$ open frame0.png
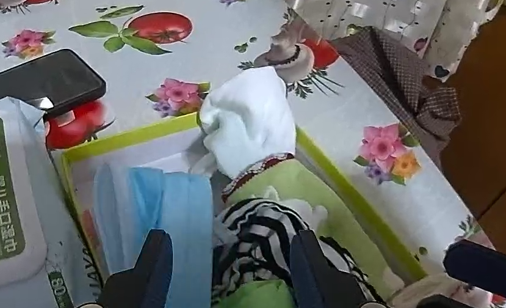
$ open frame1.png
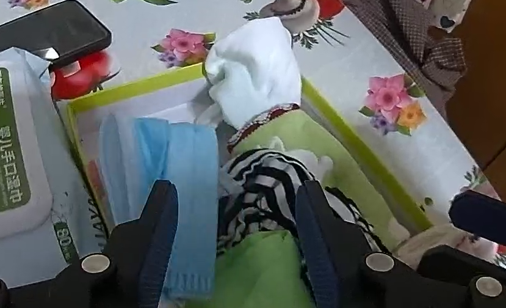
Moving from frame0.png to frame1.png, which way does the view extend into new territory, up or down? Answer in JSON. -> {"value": "down"}
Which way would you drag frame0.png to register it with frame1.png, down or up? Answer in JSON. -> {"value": "up"}
